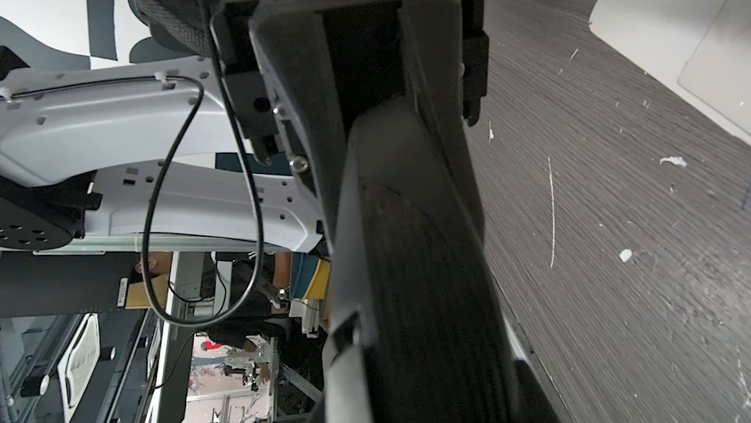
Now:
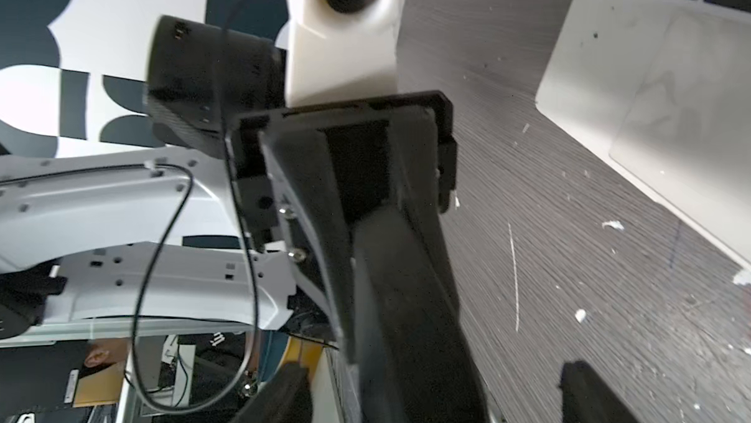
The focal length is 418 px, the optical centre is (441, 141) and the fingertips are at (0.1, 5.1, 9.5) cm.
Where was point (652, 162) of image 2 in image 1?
[734, 86]
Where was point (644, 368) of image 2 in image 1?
[698, 314]
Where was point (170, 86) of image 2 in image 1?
out of view
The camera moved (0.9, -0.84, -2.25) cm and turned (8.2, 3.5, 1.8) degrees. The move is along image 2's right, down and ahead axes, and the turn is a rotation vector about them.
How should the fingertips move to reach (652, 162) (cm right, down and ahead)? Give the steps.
In image 1: (734, 86)
Lens distortion: small
Corrected for the turn = (734, 86) rotated by (-8.2, -3.5, -1.8) degrees = (694, 139)
Parallax in x = 694 - 652 = 42 px
Pixels from centre = 694 - 441 = 253 px
Depth = (focal length × move right - pixels from centre × move ahead) / parallax = (418 × 0.9 - 253 × (-2.25)) / 42 = (376.2 - (-569.25)) / 42 = 945.45 / 42 = 22.5 cm
Right of the camera = (x - centre x) × depth / focal length = (652 - 441) × 22.5 / 418 = 11.4 cm
Down from the camera = (y - centre y) × depth / focal length = (162 - 141) × 22.5 / 418 = 1.1 cm
Offset = (right, down, depth) - fingertips = (11.4, 1.1, 22.5) - (0.1, 5.1, 9.5) = (11.3, -4.0, 13.0) cm
If I closed now, would that point be between the fingertips? no
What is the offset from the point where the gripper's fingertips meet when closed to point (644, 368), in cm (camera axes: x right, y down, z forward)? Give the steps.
In image 1: (698, 314)
Lens distortion: small
Corrected for the turn = (698, 314) rotated by (-8.2, -3.5, -1.8) degrees = (687, 373)
Parallax in x = 687 - 644 = 43 px
Pixels from centre = 687 - 441 = 246 px
Depth = (focal length × move right - pixels from centre × move ahead) / parallax = (418 × 0.9 - 246 × (-2.25)) / 43 = (376.2 - (-553.5)) / 43 = 929.7 / 43 = 21.6 cm
Right of the camera ≈ 10.6 cm
Down from the camera ≈ 10.9 cm
Offset = (right, down, depth) - fingertips = (10.6, 10.9, 21.6) - (0.1, 5.1, 9.5) = (10.5, 5.8, 12.1) cm
If I closed now, would that point be between the fingertips? no
